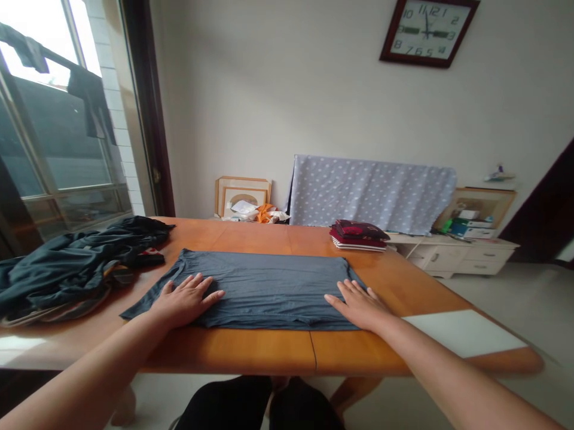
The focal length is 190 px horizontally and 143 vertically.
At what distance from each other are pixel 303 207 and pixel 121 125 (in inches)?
56.80

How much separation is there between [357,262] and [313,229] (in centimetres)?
37.1

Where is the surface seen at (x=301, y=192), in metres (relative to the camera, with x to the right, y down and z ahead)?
(0.113, -0.229, 1.505)

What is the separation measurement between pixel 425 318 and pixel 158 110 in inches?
70.58

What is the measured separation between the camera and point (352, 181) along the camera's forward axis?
154.6cm

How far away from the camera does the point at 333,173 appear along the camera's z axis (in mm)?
1495

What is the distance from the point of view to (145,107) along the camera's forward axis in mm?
1190

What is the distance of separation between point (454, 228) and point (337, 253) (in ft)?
6.310

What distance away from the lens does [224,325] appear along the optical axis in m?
0.354

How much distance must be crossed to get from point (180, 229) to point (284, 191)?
0.934m

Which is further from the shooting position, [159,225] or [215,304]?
[159,225]

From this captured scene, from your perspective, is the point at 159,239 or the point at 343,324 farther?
the point at 159,239

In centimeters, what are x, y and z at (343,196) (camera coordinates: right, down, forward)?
(45.9, -20.1, 158.2)

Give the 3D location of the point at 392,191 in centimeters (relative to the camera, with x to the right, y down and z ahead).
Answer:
(87.4, -25.1, 163.4)

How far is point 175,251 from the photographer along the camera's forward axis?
2.054ft

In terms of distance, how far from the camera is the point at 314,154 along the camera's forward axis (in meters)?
1.418

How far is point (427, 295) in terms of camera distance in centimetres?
51.7

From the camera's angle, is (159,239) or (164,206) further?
(164,206)

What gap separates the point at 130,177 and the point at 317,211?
1.475 m

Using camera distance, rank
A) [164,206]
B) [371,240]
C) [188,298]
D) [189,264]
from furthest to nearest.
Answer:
[164,206]
[371,240]
[189,264]
[188,298]

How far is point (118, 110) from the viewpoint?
118.5 centimetres

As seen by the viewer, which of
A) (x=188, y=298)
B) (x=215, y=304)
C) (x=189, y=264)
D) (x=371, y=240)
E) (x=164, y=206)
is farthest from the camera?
(x=164, y=206)

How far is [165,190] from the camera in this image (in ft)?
4.703
